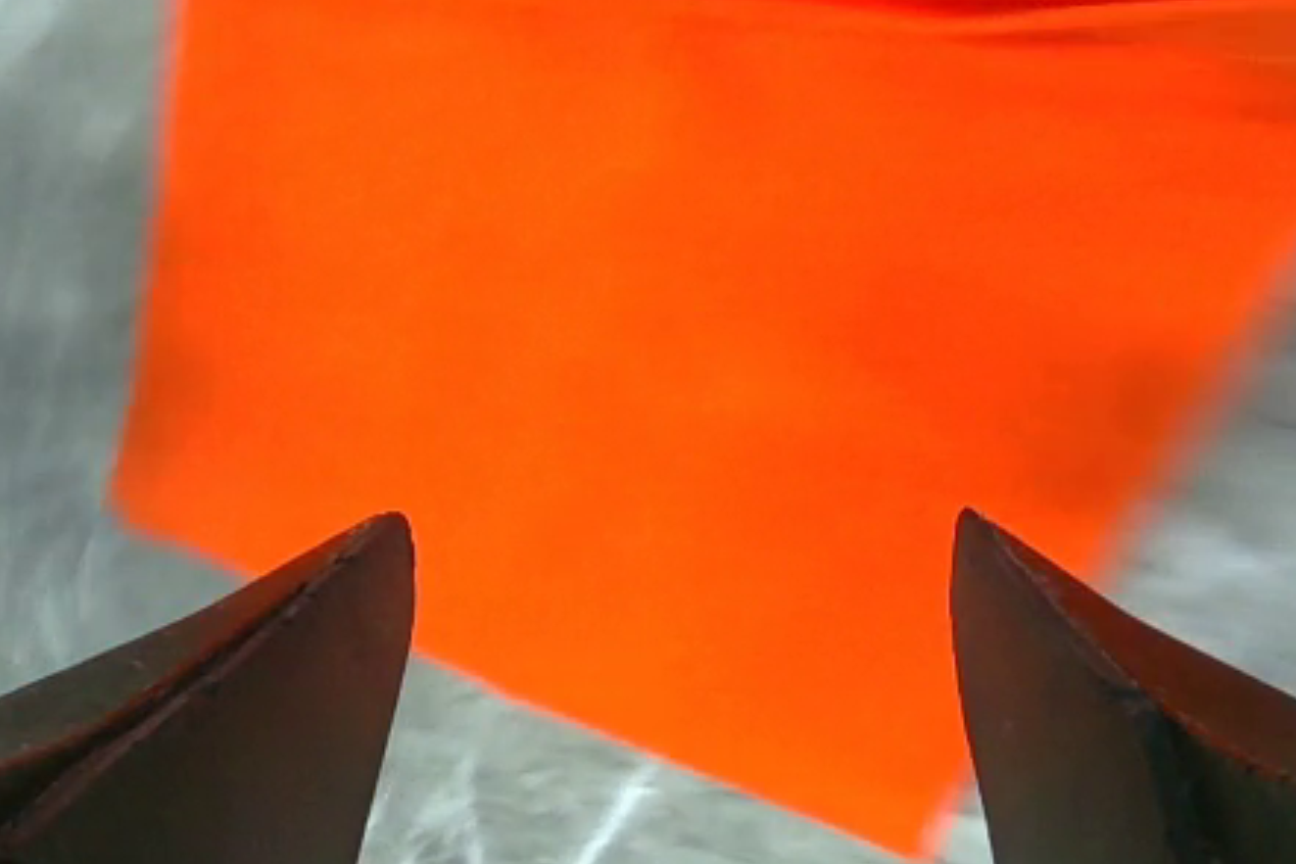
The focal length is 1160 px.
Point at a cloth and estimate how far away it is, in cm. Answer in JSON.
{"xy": [747, 139], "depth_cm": 19.5}
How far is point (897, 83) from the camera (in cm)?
18.4
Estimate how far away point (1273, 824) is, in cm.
6.1
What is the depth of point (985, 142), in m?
0.183
